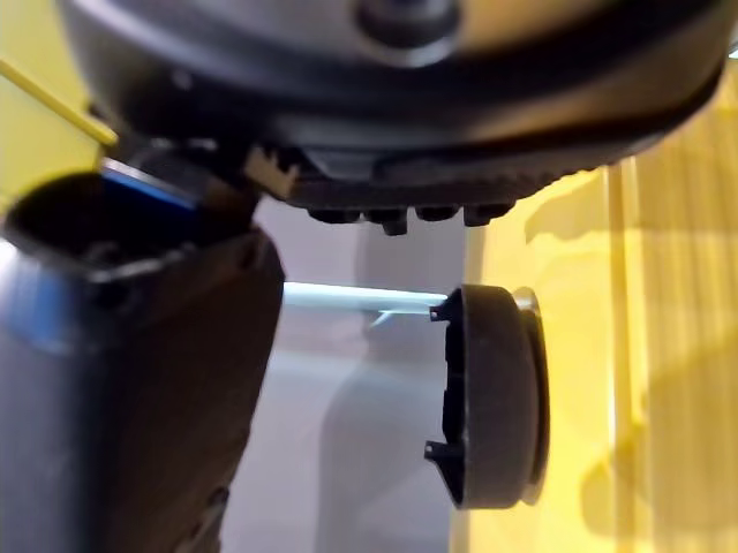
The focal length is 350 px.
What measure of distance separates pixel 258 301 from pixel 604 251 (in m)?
0.14

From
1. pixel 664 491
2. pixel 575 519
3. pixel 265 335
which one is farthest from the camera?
pixel 575 519

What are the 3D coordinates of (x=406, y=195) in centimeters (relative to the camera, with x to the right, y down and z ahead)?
(0.6, -2.0, 7.5)

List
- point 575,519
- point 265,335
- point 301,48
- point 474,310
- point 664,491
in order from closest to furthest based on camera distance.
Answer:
1. point 301,48
2. point 265,335
3. point 664,491
4. point 575,519
5. point 474,310

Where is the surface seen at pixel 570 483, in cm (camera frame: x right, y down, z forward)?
(8.1, 8.3, 14.6)

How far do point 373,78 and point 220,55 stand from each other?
0.02 m

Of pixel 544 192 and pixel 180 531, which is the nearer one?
pixel 180 531

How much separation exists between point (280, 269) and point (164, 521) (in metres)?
0.05

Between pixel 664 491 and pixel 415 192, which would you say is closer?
pixel 415 192

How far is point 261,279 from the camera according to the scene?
0.06m

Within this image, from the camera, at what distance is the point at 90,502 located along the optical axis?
0.147 feet

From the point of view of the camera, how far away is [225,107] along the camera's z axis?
0.05 meters

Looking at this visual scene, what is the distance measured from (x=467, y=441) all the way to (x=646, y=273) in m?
0.11

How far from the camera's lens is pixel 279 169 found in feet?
0.20

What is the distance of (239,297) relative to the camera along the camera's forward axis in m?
0.06

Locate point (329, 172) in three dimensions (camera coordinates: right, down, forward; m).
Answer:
(-0.009, -0.020, 0.062)

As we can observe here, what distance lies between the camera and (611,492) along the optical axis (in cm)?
11.8

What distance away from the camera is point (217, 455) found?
0.07 metres

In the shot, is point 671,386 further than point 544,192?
No

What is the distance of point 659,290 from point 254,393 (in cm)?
12.3

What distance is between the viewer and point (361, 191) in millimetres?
73

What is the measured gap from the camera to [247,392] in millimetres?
67

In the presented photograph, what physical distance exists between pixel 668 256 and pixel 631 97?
0.282 feet
